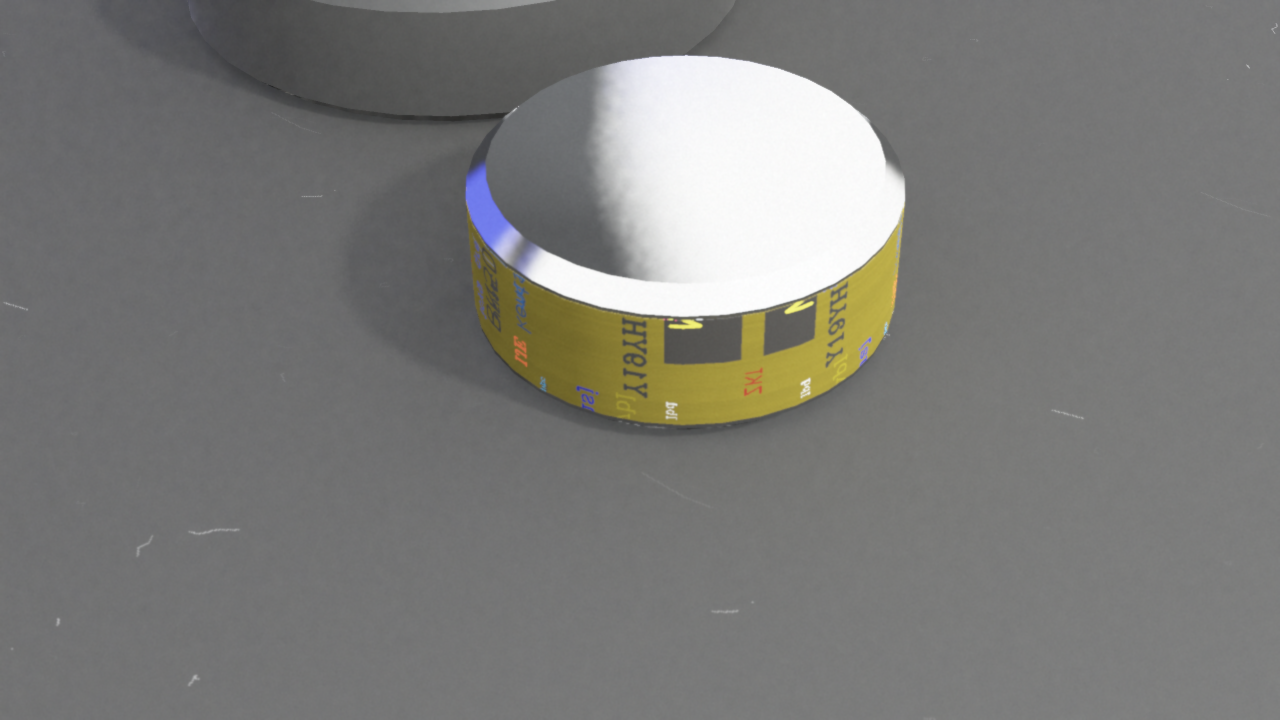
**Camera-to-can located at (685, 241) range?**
Approx. 0.337 meters.

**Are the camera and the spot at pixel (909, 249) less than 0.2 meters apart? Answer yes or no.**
No.

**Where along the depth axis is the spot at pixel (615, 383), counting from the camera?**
Approx. 0.340 meters.

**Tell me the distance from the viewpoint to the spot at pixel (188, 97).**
Approx. 0.441 meters.

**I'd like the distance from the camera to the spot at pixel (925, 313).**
Approx. 0.376 meters.

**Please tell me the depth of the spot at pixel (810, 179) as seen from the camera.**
Approx. 0.351 meters.

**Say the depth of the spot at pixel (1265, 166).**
Approx. 0.414 meters.

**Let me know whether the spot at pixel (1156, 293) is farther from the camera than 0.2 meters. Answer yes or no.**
Yes.

